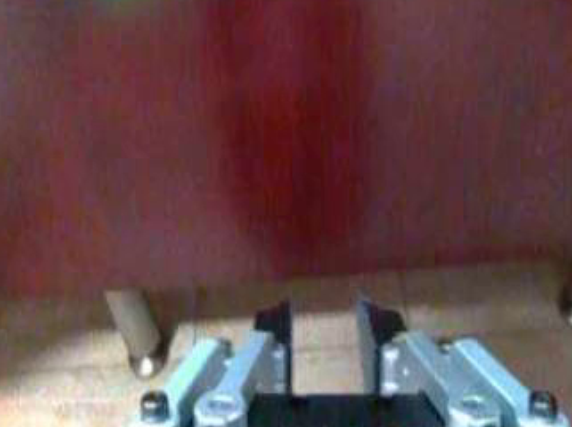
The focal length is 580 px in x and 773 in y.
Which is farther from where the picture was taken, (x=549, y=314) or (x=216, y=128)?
(x=549, y=314)

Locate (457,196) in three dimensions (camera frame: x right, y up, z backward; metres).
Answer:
(0.174, 0.014, -0.592)

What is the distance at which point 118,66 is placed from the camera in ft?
1.585

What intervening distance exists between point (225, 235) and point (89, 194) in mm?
139

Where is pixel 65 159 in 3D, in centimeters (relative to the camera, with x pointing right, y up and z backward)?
(-20.8, 3.9, -54.6)

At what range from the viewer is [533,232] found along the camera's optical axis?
0.633 meters

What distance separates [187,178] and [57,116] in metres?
0.125

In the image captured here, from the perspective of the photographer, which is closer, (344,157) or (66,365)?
(344,157)

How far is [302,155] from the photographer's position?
0.551m

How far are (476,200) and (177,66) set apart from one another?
32.1 centimetres

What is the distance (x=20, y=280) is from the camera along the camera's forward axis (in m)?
0.655

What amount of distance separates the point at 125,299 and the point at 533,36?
552 mm

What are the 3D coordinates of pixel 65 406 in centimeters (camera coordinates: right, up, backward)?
(-31.2, -20.3, -84.5)

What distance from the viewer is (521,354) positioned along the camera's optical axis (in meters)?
0.821

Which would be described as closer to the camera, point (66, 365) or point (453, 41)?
point (453, 41)

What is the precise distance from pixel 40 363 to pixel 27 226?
33.9cm

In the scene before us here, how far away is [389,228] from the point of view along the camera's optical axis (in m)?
0.619

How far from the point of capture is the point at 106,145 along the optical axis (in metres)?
0.535

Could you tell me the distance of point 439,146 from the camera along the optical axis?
54.9cm

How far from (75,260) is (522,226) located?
48.4 centimetres

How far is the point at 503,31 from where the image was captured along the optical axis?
0.471 metres
